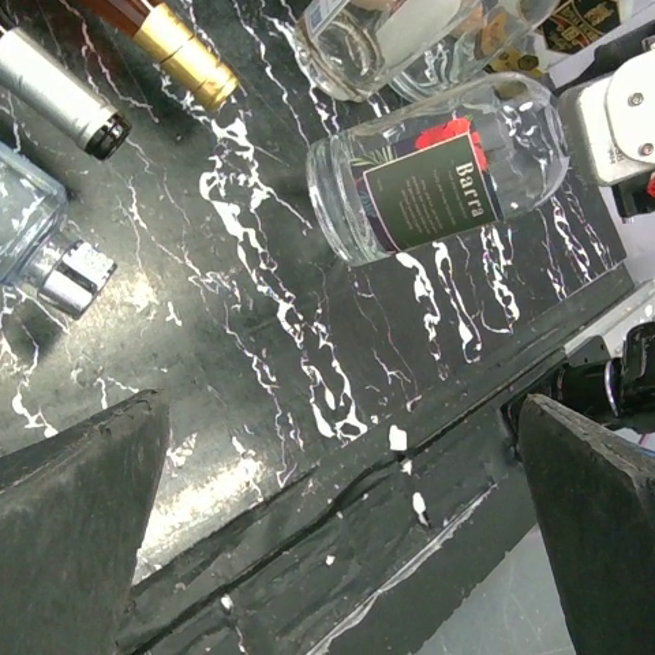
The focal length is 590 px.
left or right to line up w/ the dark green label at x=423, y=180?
right
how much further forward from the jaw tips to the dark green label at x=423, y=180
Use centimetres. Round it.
21 centimetres
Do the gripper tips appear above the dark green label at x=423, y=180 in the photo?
no
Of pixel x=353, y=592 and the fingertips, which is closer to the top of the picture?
the fingertips
